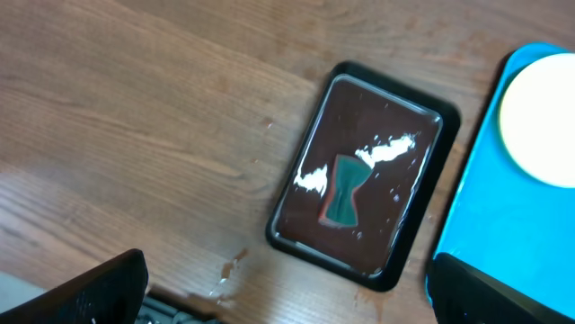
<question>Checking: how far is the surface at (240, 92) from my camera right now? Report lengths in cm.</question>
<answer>The estimated depth of the surface at (240, 92) from the camera is 42.9 cm.</answer>
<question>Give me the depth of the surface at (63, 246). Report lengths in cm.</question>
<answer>The surface at (63, 246) has a depth from the camera of 41.6 cm.</answer>
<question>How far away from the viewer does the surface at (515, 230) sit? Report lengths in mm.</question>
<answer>Seen from the camera, the surface at (515, 230) lies at a depth of 416 mm.</answer>
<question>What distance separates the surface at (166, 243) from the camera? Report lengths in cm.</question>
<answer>From where the picture was taken, the surface at (166, 243) is about 41.7 cm away.</answer>
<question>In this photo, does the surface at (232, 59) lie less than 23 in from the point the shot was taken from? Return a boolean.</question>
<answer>true</answer>
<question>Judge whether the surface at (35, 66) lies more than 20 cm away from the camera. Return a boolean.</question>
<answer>true</answer>
